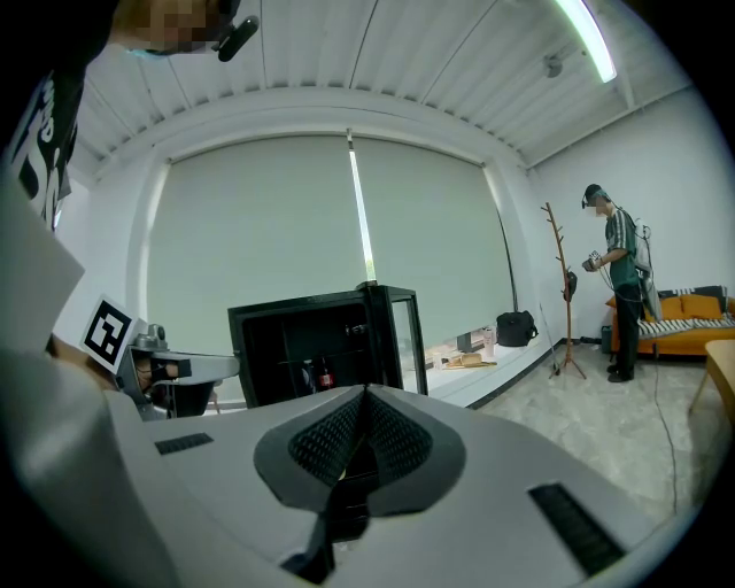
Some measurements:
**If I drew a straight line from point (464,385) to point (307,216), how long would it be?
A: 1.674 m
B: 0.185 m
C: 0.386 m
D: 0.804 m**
A: 1.674 m

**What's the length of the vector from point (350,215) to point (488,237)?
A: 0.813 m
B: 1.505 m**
B: 1.505 m

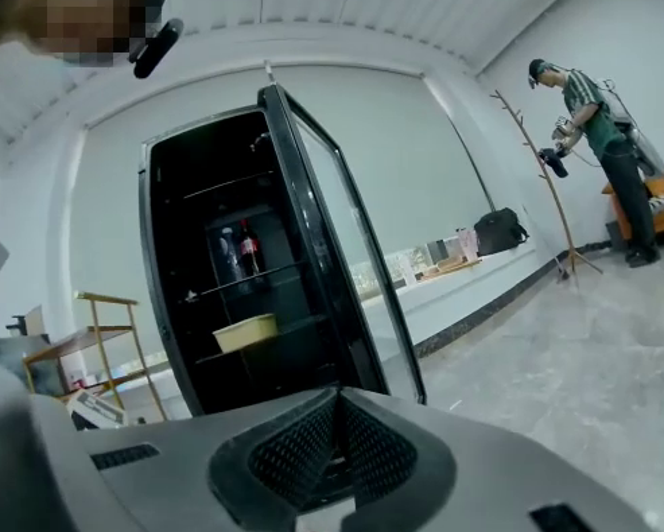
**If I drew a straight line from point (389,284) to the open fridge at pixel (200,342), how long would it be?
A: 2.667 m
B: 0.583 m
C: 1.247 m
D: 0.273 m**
B: 0.583 m

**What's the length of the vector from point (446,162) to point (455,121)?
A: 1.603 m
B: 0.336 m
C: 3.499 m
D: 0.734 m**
D: 0.734 m

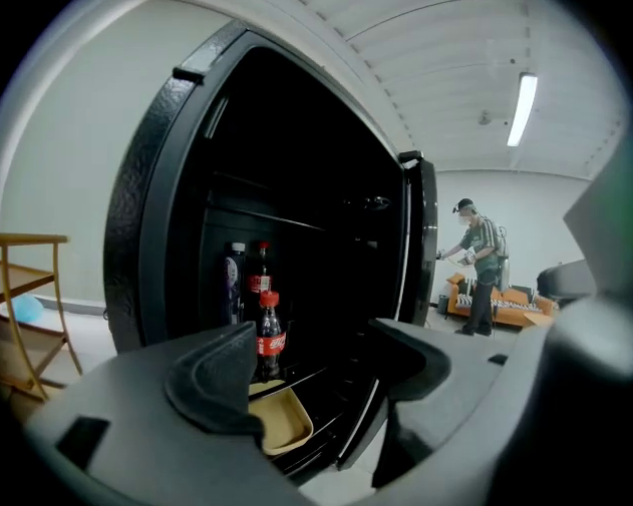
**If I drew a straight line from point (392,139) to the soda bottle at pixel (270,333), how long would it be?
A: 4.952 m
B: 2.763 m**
B: 2.763 m

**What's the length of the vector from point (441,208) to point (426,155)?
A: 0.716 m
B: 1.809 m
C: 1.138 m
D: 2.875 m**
C: 1.138 m

